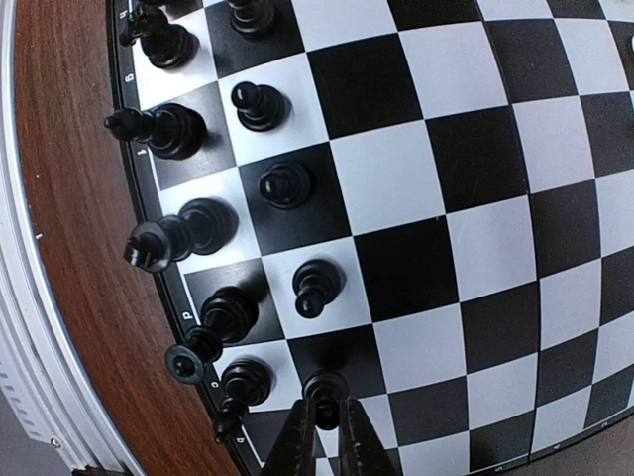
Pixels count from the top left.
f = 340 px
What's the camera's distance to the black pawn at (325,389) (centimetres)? Roughly 10.0 cm.
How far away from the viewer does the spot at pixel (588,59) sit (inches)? 3.5 in or so.
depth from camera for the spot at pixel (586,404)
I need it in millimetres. 112 mm.
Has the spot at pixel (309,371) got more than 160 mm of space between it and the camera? no
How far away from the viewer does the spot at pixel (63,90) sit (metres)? The spot at pixel (63,90) sits about 0.125 m away.
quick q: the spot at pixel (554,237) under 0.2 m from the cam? yes
